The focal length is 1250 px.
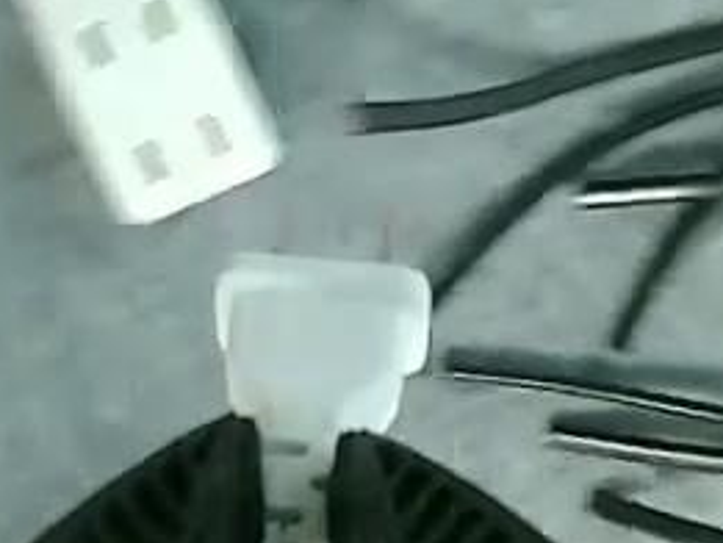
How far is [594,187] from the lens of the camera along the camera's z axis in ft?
0.786

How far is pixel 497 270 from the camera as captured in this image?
0.241 meters

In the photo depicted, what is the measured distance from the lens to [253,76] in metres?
0.230

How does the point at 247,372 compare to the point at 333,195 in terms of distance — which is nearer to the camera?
the point at 247,372

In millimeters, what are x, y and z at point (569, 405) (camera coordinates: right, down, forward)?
(41, 26, 247)

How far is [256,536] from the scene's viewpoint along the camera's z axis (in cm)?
12.2

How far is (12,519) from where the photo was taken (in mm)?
238

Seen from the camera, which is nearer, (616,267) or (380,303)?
(380,303)

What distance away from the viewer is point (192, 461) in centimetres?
11.8

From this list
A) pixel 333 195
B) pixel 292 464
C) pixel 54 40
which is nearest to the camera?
pixel 292 464

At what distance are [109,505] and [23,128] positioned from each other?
0.133 metres

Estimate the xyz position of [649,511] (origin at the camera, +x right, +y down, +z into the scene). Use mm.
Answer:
(57, 47, 249)

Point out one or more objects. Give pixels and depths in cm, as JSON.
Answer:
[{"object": "socket", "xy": [148, 67], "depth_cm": 21.1}, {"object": "plug", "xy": [317, 342], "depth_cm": 13.3}]

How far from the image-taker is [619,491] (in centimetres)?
25.1

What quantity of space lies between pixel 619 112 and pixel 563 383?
0.177 ft

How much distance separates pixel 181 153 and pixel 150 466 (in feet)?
0.348

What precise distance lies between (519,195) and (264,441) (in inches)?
4.73

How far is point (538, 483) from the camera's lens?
0.249 metres
